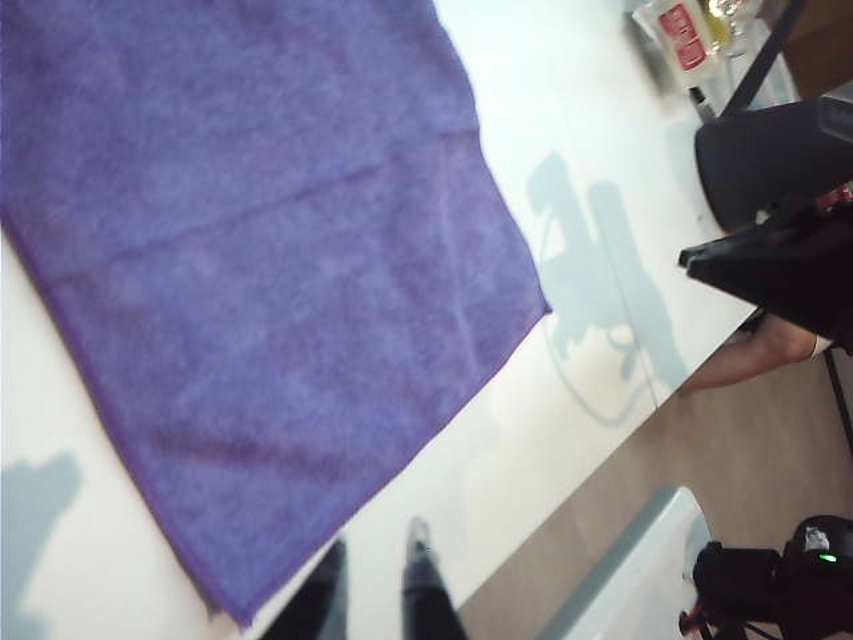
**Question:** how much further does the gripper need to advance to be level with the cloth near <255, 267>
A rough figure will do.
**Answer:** 0.18m.

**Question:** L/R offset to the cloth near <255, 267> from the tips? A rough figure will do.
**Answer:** Left 0.07m.

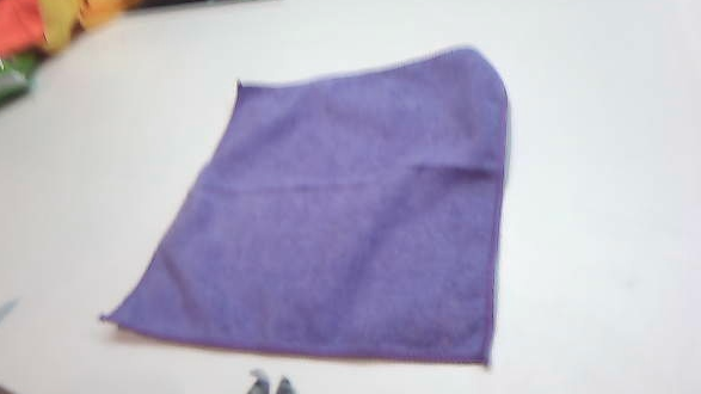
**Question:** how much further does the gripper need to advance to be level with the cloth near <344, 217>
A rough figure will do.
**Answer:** 0.28m.

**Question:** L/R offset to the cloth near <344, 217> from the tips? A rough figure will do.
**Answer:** Right 0.02m.

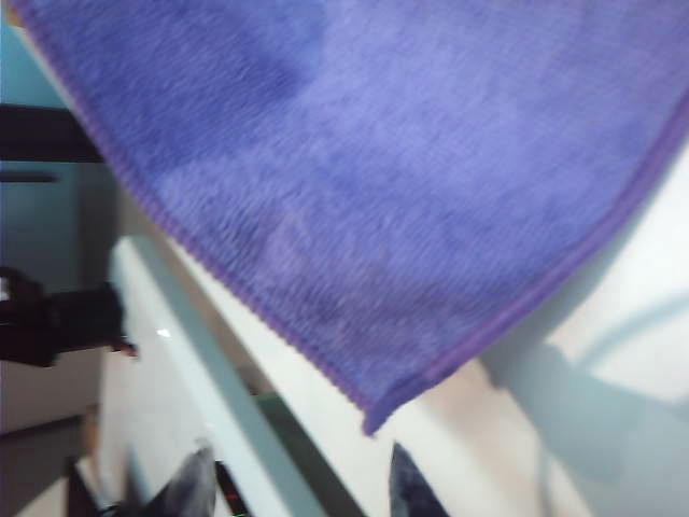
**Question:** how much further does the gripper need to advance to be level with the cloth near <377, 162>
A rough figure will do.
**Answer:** 0.07m.

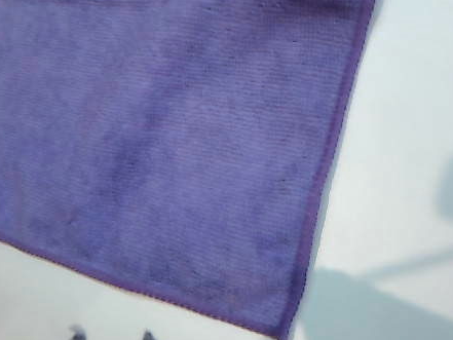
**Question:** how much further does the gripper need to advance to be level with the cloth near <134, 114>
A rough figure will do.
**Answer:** 0.16m.

